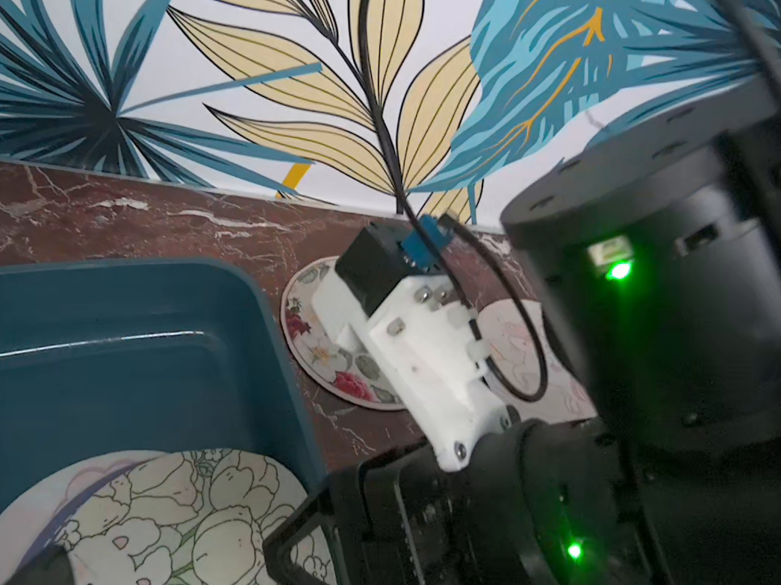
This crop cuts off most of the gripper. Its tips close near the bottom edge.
Can you tell me the distance from the gripper's fingers to the floral coaster seen at (345,370) in millimeters?

354 millimeters.

